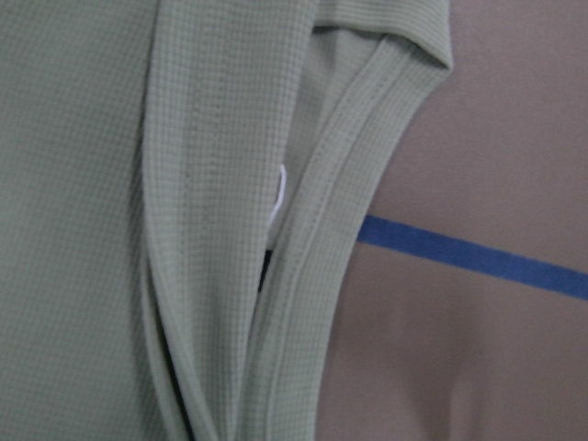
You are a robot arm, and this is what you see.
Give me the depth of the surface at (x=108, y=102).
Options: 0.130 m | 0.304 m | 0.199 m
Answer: 0.130 m
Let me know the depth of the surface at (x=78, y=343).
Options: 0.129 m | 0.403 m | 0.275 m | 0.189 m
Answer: 0.129 m
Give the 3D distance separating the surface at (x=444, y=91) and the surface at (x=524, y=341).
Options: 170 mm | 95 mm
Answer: 95 mm
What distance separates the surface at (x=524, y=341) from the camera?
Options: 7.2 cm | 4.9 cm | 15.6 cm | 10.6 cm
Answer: 15.6 cm
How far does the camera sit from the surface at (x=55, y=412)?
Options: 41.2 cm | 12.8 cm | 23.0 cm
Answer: 12.8 cm
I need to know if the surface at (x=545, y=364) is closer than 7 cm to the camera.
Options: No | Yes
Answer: No
